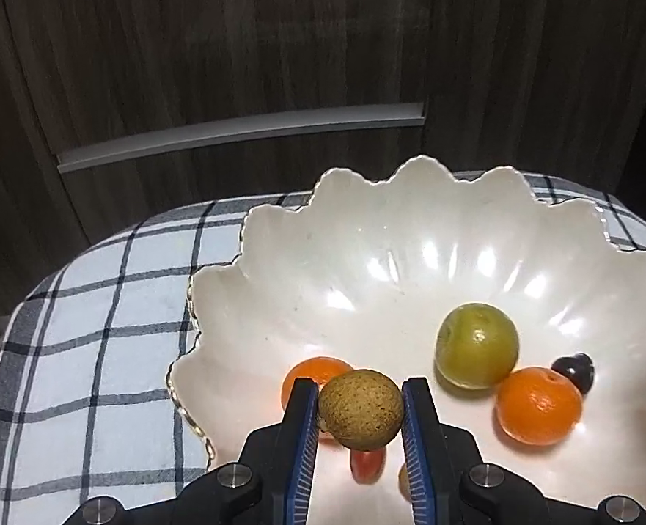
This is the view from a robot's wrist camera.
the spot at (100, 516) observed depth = 2.3 in.
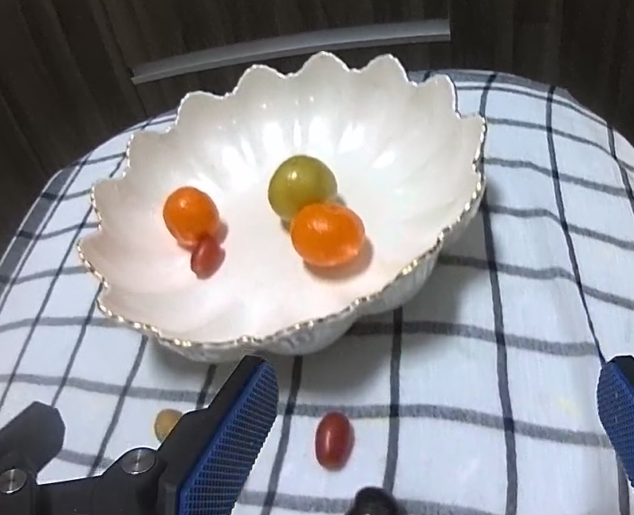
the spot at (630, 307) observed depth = 9.4 in.
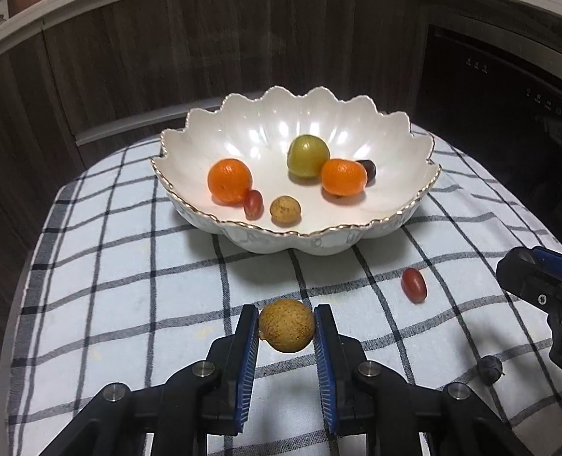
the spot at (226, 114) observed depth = 14.2 in.
